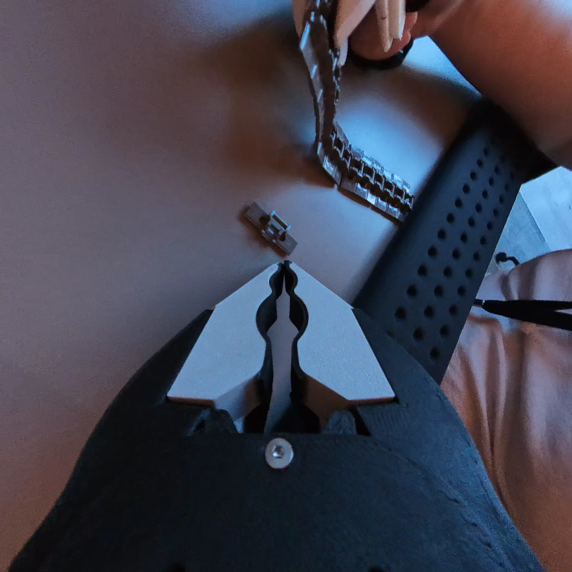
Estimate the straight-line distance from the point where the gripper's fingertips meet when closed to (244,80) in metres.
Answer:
0.121

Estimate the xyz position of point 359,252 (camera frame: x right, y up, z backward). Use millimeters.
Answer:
(57, 26, -187)

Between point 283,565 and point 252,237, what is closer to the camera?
point 283,565

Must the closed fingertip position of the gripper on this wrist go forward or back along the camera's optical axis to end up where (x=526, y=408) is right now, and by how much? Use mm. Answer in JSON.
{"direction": "forward", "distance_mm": 46}

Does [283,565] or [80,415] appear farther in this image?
[80,415]

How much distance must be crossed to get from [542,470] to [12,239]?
350mm

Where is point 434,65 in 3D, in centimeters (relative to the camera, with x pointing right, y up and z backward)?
(15.6, 23.2, -25.3)

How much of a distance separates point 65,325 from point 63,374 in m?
0.021

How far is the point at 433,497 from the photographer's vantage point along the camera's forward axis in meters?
0.044

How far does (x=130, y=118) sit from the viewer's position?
0.124 m

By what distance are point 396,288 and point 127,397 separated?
0.548ft

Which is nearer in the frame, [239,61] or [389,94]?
[239,61]

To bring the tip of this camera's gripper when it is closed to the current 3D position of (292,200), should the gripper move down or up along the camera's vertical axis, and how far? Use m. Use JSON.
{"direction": "up", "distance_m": 0.044}

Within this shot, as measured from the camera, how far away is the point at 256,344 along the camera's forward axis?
0.080 meters

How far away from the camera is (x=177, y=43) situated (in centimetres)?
13.7

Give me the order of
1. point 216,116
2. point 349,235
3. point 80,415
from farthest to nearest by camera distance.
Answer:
1. point 349,235
2. point 216,116
3. point 80,415

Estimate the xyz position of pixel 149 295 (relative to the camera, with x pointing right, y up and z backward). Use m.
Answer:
(-0.069, -0.005, -0.122)

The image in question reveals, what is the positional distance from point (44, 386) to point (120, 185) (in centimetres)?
9.7

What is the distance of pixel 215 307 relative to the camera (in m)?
0.097

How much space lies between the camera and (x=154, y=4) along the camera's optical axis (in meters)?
0.133

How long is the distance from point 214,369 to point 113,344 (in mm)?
73

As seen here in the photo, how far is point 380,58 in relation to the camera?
187mm

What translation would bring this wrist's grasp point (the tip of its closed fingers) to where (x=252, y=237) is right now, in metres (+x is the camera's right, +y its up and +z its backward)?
(-0.020, 0.016, 0.004)

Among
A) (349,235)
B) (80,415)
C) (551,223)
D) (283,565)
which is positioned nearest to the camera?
(283,565)

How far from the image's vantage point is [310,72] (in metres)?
0.105

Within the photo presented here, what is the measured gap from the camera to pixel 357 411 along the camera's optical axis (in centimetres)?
6.2

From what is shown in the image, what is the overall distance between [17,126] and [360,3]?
0.507ft
